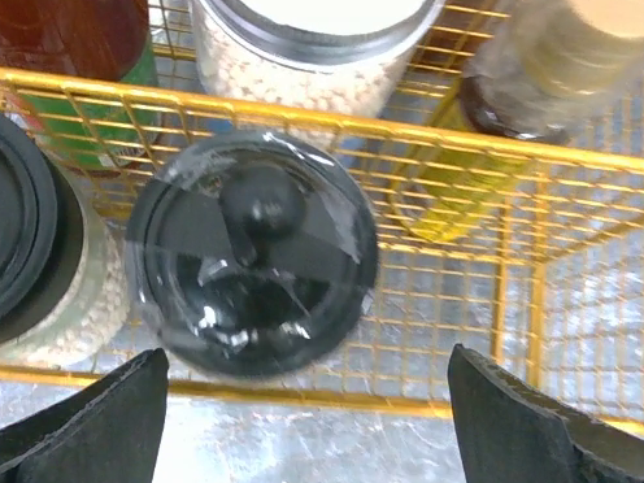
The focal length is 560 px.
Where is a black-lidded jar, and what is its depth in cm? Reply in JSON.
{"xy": [278, 200], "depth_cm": 9.4}
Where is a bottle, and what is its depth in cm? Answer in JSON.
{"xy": [57, 26], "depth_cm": 13.6}
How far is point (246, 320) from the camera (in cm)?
12.8
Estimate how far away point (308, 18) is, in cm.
10.7
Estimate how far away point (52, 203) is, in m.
0.132
